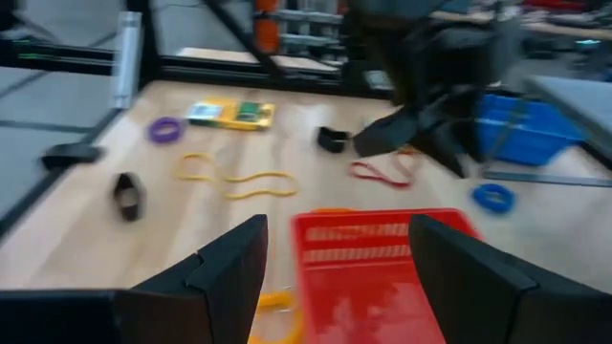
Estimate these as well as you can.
Estimate the depth separation of point (55, 118) relative to point (218, 53). 1.21 m.
Estimate the depth separation of point (213, 66) relative to point (341, 138). 0.16 m.
Estimate the depth separation of point (507, 227) relative to the red basket at (378, 258). 0.06 m.
Estimate the depth separation of point (168, 26) relative to point (323, 139). 2.85 m.
Measure how far point (323, 139) and the red basket at (378, 258) are from each other. 0.19 m.
Based on this photo, what's the distance between point (213, 66) and point (218, 53)? 0.09 m.
Can you estimate how far point (168, 26) is from point (507, 227)? 3.76 m.
